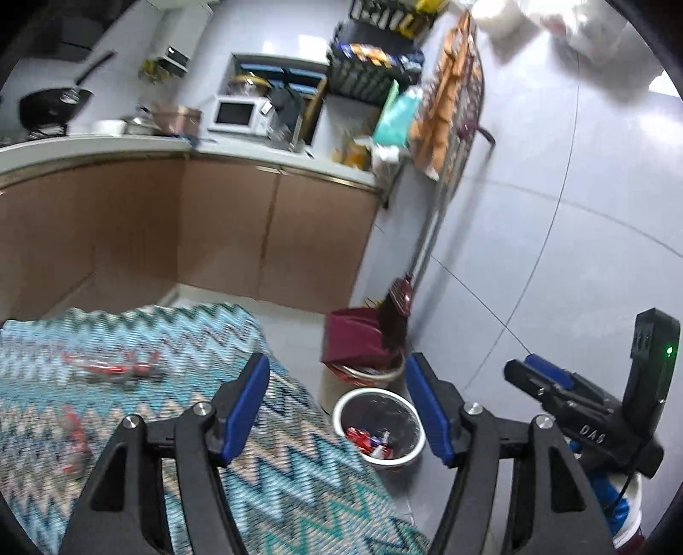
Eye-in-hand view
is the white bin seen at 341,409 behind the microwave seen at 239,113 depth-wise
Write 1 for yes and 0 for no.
0
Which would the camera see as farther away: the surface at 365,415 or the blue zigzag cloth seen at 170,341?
surface at 365,415
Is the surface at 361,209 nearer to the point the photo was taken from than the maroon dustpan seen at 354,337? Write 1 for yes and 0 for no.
0
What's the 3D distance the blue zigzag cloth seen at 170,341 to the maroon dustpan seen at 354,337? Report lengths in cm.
58.5
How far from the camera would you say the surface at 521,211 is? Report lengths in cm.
48.4
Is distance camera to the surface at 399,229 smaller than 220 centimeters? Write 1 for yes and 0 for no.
1
